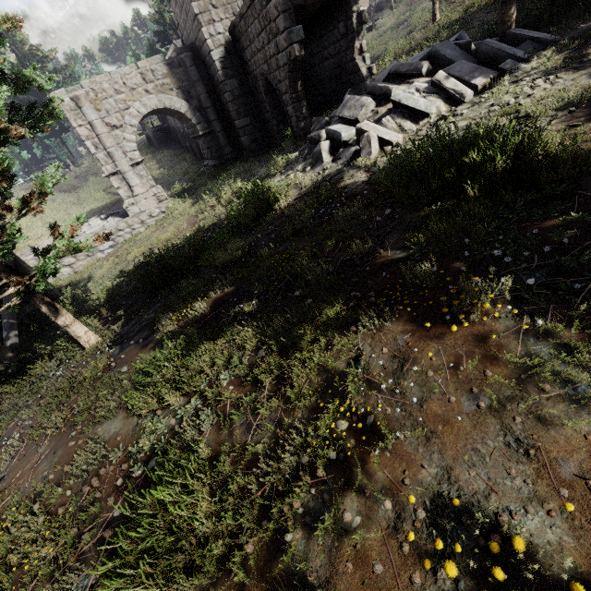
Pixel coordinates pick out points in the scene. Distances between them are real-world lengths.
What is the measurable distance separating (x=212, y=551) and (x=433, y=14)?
71.4 ft

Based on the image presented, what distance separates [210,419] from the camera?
339 cm

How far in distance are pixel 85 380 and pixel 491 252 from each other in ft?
23.4

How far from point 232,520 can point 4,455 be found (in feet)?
19.2

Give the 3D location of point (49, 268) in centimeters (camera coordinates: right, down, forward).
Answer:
(-475, -53, 570)

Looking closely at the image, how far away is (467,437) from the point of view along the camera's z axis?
2.04m

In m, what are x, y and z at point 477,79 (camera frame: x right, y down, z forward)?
(4.21, -4.97, 6.82)

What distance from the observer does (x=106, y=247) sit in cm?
1590

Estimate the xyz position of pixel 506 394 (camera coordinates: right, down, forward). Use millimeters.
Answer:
(1527, 718, 2139)

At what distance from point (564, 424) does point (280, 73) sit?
13488 mm

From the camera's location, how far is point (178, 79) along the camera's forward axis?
1555 cm

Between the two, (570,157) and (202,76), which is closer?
(570,157)

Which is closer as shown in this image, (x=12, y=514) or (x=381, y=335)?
(x=381, y=335)

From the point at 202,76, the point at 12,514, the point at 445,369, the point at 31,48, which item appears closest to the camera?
the point at 445,369

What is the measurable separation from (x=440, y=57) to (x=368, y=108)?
2039mm

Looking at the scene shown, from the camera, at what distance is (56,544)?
3.22 meters

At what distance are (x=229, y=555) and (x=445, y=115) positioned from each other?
831 cm

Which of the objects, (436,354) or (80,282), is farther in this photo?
(80,282)

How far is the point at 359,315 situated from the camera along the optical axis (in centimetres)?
338

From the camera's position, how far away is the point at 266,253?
231 inches

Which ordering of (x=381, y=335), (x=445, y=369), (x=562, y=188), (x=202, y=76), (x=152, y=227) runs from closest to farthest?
(x=445, y=369) < (x=381, y=335) < (x=562, y=188) < (x=152, y=227) < (x=202, y=76)

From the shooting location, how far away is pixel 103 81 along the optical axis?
1430cm

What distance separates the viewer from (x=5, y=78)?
556 centimetres
